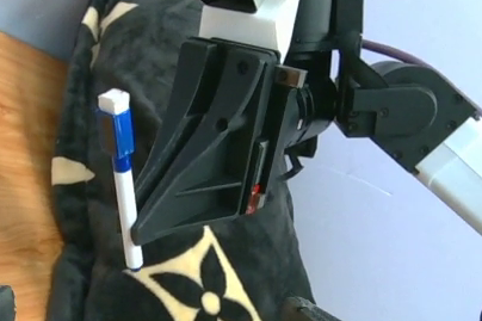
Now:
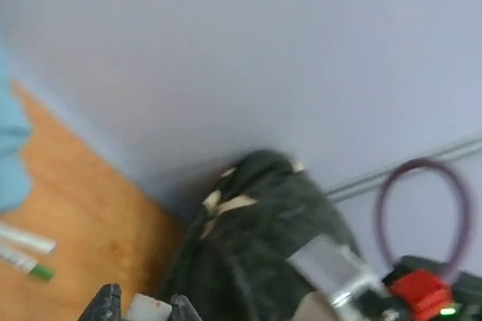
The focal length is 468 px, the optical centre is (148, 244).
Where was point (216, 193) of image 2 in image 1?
[93, 10]
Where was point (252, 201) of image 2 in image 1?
[134, 4]
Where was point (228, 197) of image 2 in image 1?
[108, 9]
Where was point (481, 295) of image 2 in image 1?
moved
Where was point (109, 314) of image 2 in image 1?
on the gripper
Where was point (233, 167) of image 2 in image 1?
out of view
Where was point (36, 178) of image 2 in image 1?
out of view
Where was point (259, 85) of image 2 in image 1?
out of view
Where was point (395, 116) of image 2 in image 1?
out of view
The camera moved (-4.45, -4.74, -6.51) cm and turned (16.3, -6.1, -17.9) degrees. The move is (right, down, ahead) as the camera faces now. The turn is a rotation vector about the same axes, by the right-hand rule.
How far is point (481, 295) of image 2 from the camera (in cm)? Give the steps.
Same point in image 1: it moved, so can't triangulate
Depth by eye ≈ 27.3 cm
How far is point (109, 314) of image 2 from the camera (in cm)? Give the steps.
Same point in image 1: it moves with the camera, so can't triangulate
Depth by eye ≈ 11.8 cm
